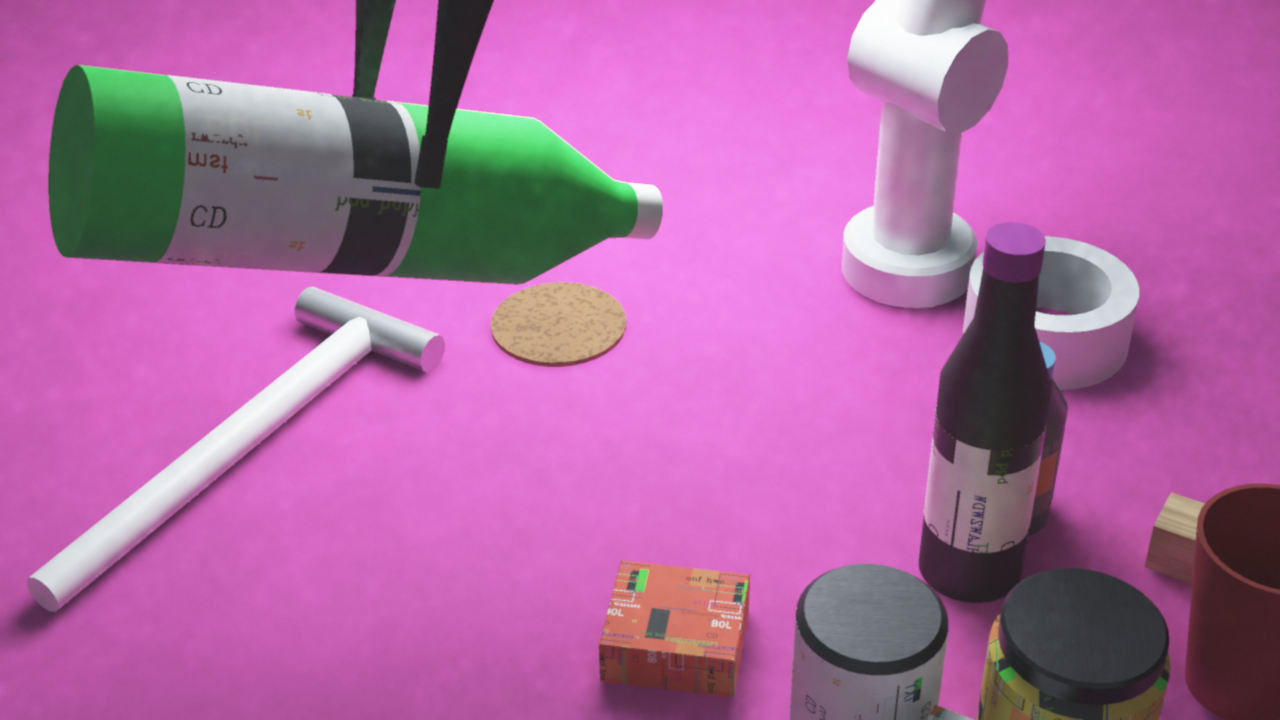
Looking through the camera, the spot at <224, 451> is about 1089 mm away.
The photo places the spot at <647, 437> at a depth of 1126 mm.
Seen from the camera, of the spot at <656, 181> and the jar at <1076, 651> the further one is the spot at <656, 181>.
The photo places the spot at <903, 278> at a depth of 1214 mm.
The depth of the block at <1174, 538> is 1003 mm.
In the comparison between the spot at <1132, 211> and the bottle at <989, 430>, the closer to the camera is the bottle at <989, 430>.
The range from the camera to the spot at <1068, 456> is 1105 mm.
The bottle at <989, 430> and the block at <1174, 538> sit about 157 mm from each other.
